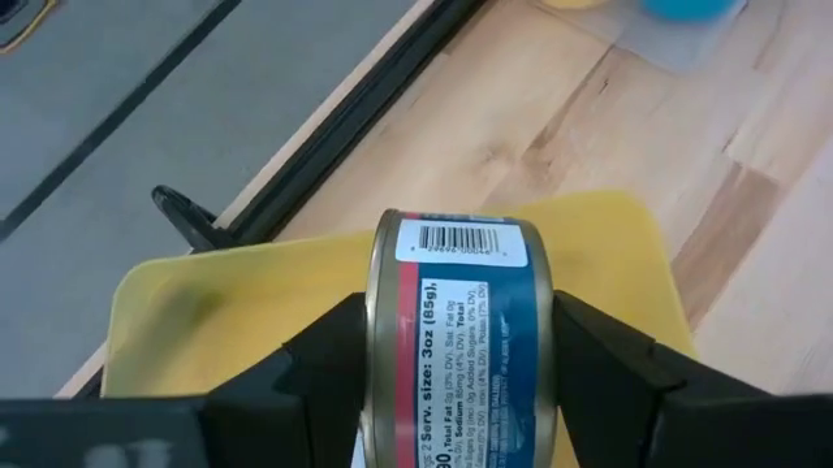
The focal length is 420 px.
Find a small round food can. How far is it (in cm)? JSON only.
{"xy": [458, 414], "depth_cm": 9.0}
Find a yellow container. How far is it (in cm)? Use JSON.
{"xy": [212, 307], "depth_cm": 25.9}
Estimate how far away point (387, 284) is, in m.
0.096
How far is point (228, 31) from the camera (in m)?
1.396
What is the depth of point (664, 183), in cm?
24.6
